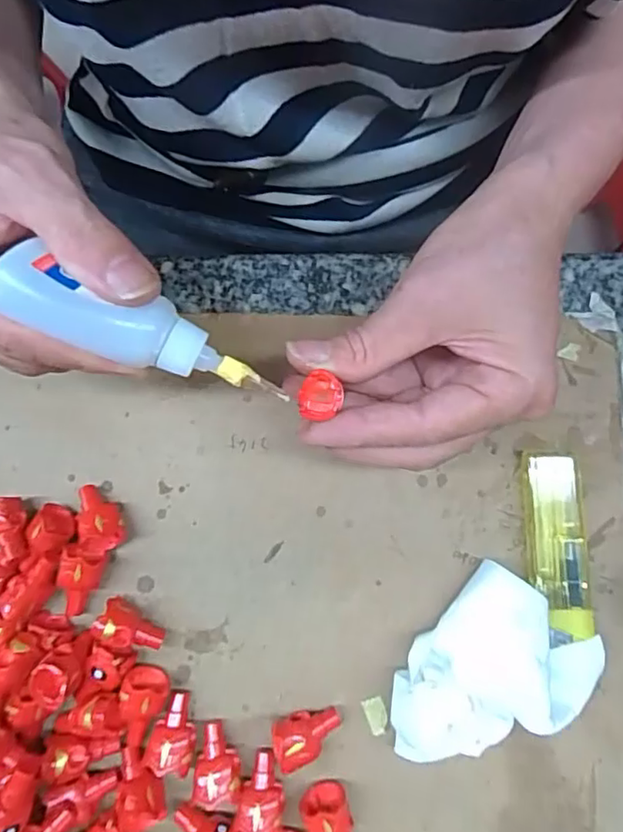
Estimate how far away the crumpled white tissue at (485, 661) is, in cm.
22.2
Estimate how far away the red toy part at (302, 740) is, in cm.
22.3
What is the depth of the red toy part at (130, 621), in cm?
23.0
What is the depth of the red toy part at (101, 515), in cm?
24.0
